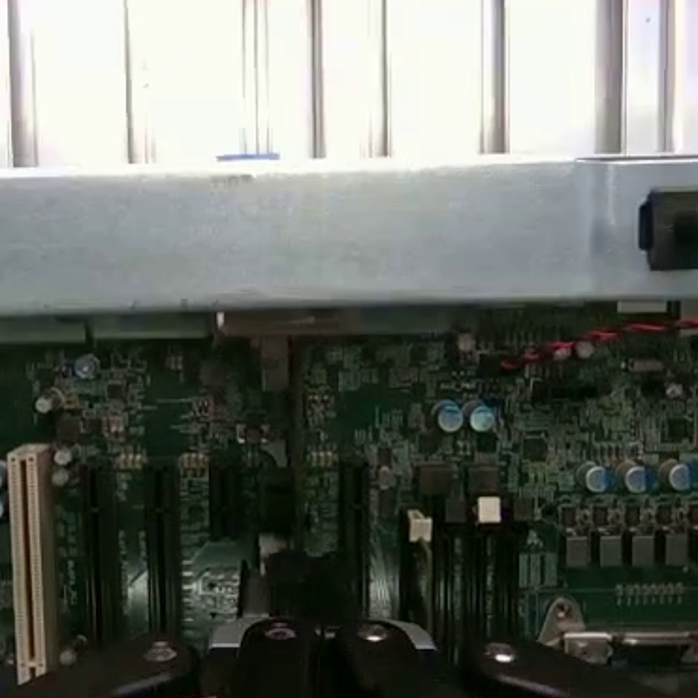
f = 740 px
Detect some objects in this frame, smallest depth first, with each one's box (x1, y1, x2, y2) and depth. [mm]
- white expansion slot: [8, 444, 58, 683]; 225 mm
- blue capacitor: [467, 403, 497, 433]; 227 mm
- blue capacitor: [617, 461, 649, 495]; 227 mm
- blue capacitor: [576, 461, 610, 495]; 227 mm
- blue capacitor: [433, 399, 465, 435]; 228 mm
- black memory slot: [337, 463, 371, 617]; 230 mm
- black memory slot: [489, 525, 519, 636]; 231 mm
- black memory slot: [459, 523, 489, 640]; 232 mm
- black memory slot: [209, 463, 245, 542]; 234 mm
- black memory slot: [143, 467, 182, 632]; 235 mm
- black memory slot: [83, 468, 124, 645]; 235 mm
- black memory slot: [429, 510, 461, 655]; 236 mm

